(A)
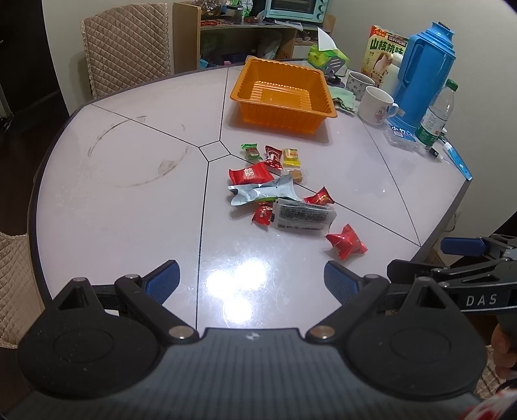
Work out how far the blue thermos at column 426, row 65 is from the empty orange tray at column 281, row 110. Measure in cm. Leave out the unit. 43.5
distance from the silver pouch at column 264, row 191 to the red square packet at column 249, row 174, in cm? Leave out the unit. 3.7
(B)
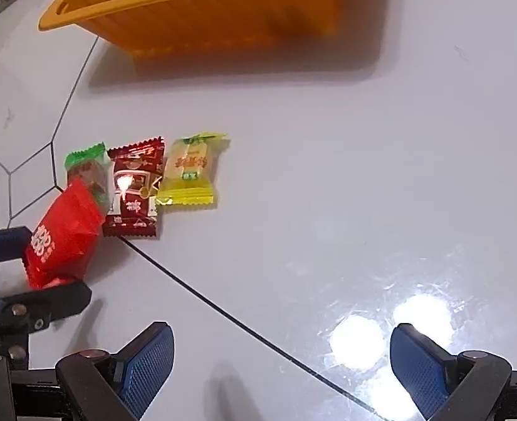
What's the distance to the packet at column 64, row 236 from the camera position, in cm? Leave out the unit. 22.0
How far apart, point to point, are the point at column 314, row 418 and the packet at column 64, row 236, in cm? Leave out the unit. 14.5
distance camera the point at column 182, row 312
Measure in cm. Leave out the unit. 21.6
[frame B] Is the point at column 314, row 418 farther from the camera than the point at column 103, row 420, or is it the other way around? point at column 314, row 418
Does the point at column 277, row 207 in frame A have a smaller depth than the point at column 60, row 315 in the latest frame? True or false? False
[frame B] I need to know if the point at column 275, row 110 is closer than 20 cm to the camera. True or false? False
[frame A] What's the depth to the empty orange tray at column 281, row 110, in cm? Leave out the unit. 45.2
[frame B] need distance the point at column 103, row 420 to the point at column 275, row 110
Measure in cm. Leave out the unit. 20.8
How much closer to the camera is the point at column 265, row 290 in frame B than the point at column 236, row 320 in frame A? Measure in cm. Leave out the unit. 6.1
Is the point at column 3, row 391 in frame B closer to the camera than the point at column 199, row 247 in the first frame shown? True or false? True
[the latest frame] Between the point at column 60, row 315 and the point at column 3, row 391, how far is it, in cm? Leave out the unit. 14.4
